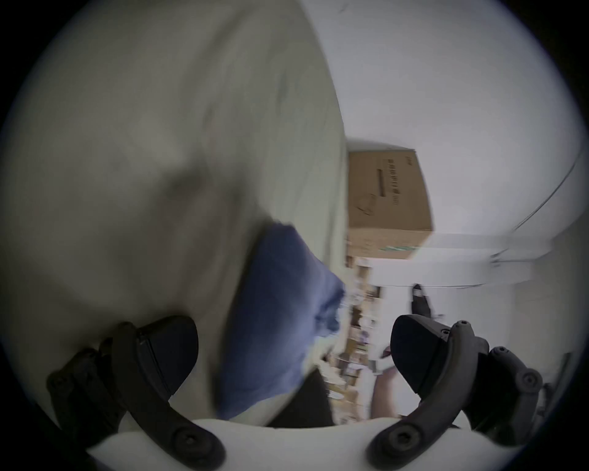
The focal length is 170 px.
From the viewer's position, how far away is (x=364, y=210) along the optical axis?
88.3cm

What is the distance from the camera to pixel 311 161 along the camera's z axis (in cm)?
24.8

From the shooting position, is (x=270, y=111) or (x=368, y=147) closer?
(x=270, y=111)

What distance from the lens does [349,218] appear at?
89.0 centimetres

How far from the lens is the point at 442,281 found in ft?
7.626

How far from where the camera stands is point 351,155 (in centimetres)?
106.6

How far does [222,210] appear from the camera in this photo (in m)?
0.093

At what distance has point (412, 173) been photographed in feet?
2.872

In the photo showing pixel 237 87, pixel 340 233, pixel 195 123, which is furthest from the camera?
pixel 340 233

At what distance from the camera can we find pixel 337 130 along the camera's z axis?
1.838ft

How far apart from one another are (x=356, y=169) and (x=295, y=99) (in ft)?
3.124

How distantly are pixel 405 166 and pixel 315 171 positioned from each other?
3.235 feet

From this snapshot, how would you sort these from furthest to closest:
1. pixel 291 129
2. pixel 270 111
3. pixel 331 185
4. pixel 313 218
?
1. pixel 331 185
2. pixel 313 218
3. pixel 291 129
4. pixel 270 111

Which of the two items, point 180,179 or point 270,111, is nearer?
point 180,179

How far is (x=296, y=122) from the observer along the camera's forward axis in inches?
7.18

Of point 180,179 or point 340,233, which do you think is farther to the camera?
point 340,233

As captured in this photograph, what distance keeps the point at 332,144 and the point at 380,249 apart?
33.47 inches

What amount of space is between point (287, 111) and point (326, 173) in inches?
8.27

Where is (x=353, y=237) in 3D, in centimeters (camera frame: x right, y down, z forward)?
(33.8, 0.7, 96.5)

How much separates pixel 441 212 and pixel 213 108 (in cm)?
213.7

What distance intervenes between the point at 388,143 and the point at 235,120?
47.62 inches

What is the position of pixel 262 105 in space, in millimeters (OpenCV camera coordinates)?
(-26, -107, 115)

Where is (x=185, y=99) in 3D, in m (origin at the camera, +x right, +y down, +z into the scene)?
(-0.052, -0.065, 0.055)
